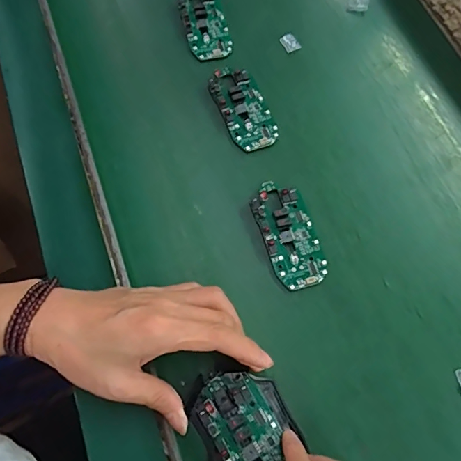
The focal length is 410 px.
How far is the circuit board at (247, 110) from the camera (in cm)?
39.9
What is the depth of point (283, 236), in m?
0.350
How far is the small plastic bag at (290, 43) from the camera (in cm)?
43.5
